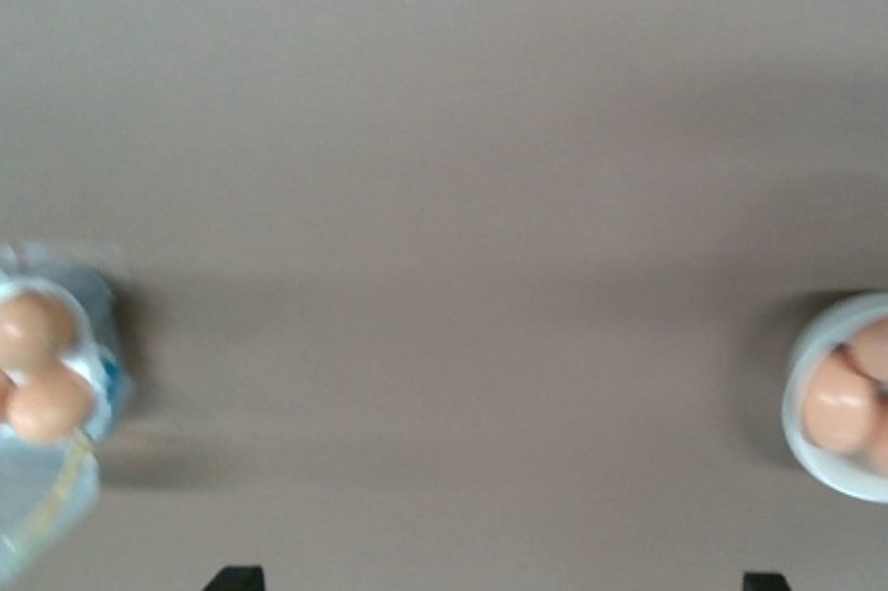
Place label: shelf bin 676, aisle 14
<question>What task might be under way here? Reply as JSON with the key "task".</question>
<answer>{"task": "possibly moving eggs between a plastic package and a white bowl"}</answer>
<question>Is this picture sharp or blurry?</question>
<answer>Rather blurry</answer>
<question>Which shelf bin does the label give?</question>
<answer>The label gives shelf bin 676.</answer>
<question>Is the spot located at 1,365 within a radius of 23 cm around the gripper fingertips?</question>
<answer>No</answer>
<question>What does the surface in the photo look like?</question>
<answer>A plain greyish-brown surface</answer>
